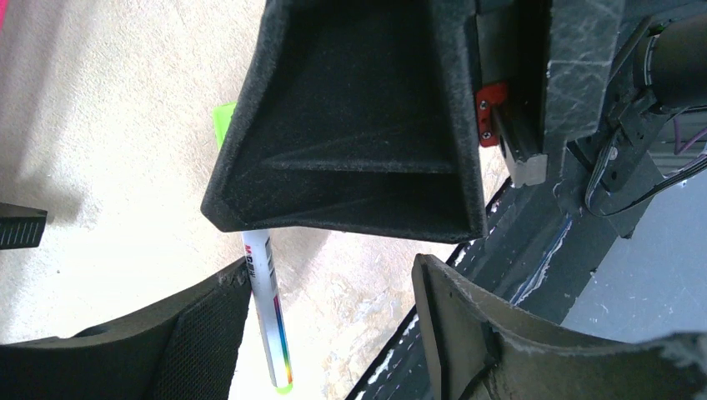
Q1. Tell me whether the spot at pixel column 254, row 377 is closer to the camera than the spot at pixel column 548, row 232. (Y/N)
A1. Y

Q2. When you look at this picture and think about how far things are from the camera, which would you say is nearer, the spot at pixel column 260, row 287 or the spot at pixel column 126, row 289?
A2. the spot at pixel column 260, row 287

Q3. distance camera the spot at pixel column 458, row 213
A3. approximately 0.086 m

